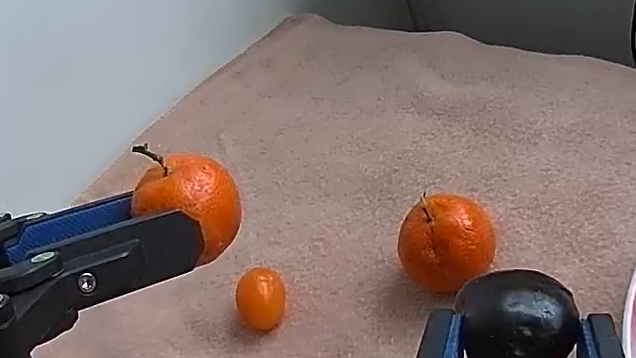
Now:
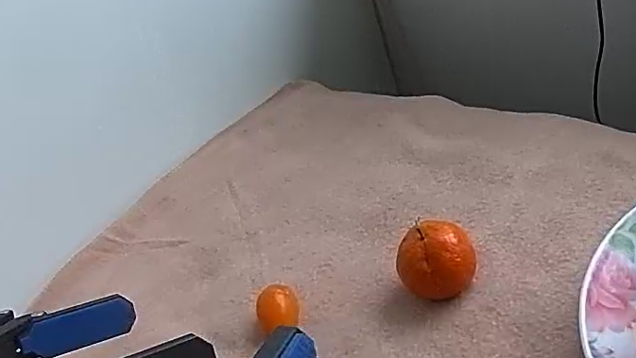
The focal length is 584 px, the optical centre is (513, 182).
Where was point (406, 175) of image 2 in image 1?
[415, 128]
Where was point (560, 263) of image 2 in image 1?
[597, 249]
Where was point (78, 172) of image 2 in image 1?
[51, 132]
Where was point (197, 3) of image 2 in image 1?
out of view
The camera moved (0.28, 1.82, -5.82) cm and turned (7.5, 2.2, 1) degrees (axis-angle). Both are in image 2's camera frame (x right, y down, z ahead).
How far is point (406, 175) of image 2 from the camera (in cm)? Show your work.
Same point in image 1: (415, 128)
Lens distortion: small
Corrected for the turn = (415, 128) rotated by (-7.5, -2.2, -1) degrees = (392, 206)
Shift in y = 206 - 175 = 31 px
Pixels from centre = 206 - 182 = 24 px
Depth = (focal length × move down - pixels from centre × move ahead) / shift = (584 × 1.82 - 24 × (-5.82)) / 31 = (1062.88 - (-139.68)) / 31 = 1202.56 / 31 = 38.8 cm
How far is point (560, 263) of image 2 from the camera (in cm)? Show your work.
Same point in image 1: (597, 249)
Lens distortion: small
Corrected for the turn = (597, 249) rotated by (-7.5, -2.2, -1) degrees = (578, 326)
Shift in y = 326 - 263 = 63 px
Pixels from centre = 326 - 182 = 144 px
Depth = (focal length × move down - pixels from centre × move ahead) / shift = (584 × 1.82 - 144 × (-5.82)) / 63 = (1062.88 - (-838.08)) / 63 = 1900.96 / 63 = 30.2 cm
